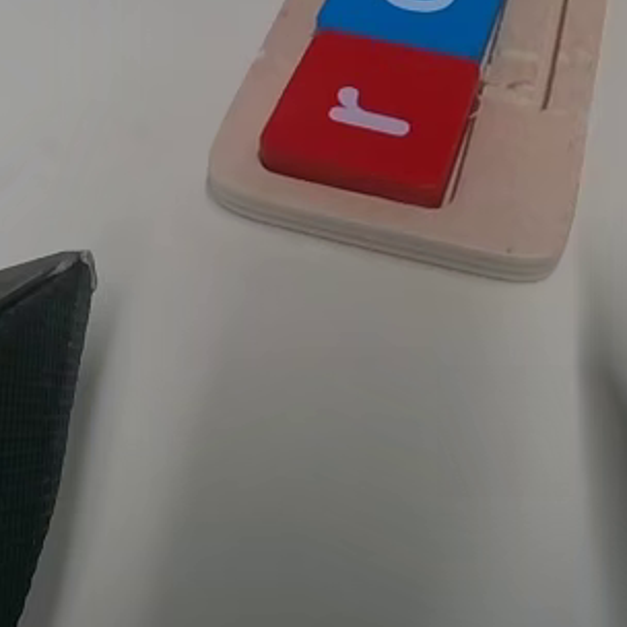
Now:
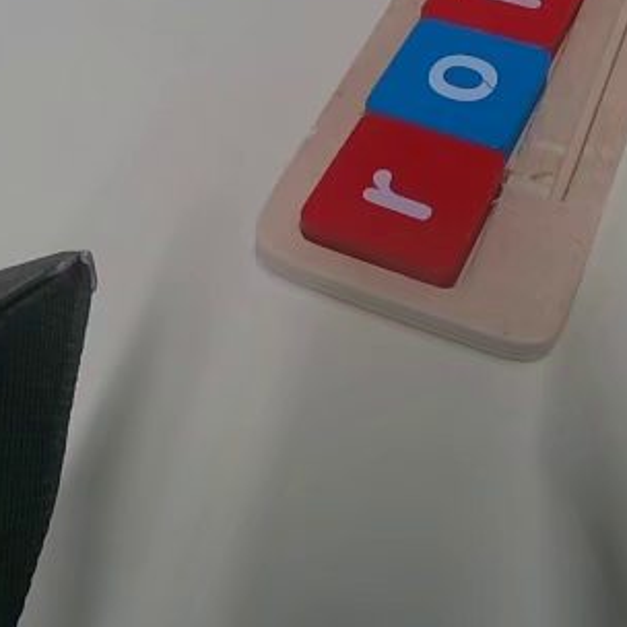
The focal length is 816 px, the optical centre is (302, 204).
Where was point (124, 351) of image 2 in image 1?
hidden
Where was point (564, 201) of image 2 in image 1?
[545, 108]
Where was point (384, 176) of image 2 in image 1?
[350, 93]
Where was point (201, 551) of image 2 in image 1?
[183, 536]
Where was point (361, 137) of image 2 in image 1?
[317, 55]
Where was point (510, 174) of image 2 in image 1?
[484, 85]
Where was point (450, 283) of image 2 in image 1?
[437, 203]
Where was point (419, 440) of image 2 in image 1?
[421, 380]
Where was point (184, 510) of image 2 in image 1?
[157, 491]
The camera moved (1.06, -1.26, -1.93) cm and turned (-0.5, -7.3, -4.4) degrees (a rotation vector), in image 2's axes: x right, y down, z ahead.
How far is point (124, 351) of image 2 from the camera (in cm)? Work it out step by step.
In image 1: hidden, so can't triangulate
Depth by eye ≈ 14.9 cm
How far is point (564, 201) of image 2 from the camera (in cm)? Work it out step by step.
In image 1: (545, 108)
Lens distortion: small
With the camera's turn undone = (545, 108) rotated by (0.5, 7.3, 4.4) degrees = (671, 120)
Disparity in x = 671 − 564 = 107 px
Pixels from centre = 671 − 302 = 369 px
Depth = (focal length × move right − pixels from centre × move ahead) / disparity = (816 × 1.06 − 369 × (-1.93)) / 107 = (864.96 − (-712.17)) / 107 = 1577.13 / 107 = 14.7 cm
